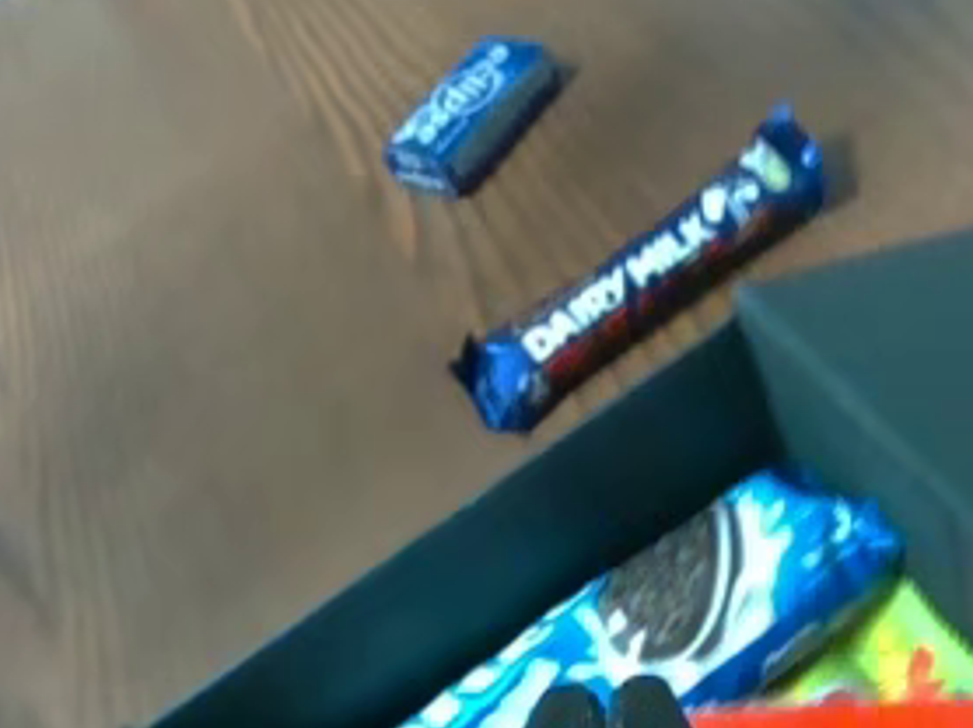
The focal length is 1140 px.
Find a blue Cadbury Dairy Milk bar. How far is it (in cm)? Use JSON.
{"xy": [446, 148], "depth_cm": 46.4}
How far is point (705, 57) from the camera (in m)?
0.48
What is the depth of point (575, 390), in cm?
39.0
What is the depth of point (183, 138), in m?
0.59
